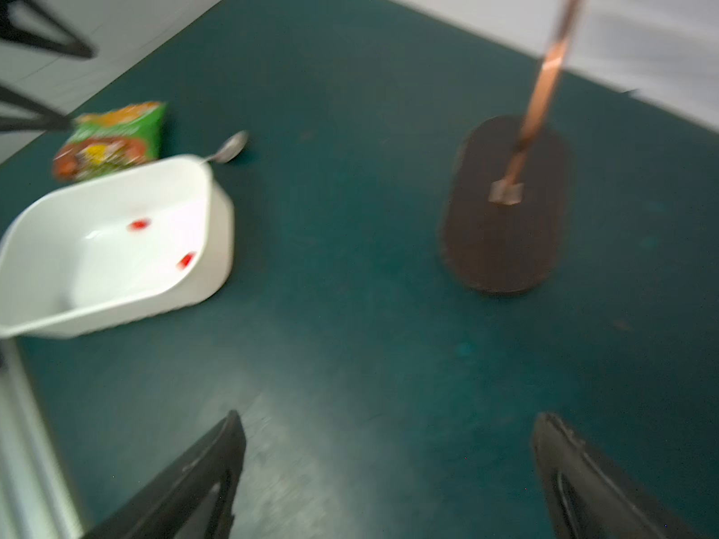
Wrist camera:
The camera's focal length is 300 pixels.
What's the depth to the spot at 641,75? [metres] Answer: 0.361
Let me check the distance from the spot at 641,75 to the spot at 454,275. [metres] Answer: 0.362
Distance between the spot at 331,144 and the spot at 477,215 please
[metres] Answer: 0.235
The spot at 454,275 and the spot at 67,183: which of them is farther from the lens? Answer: spot at 67,183
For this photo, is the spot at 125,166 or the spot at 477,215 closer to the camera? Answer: spot at 477,215
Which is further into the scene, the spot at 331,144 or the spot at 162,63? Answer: spot at 162,63
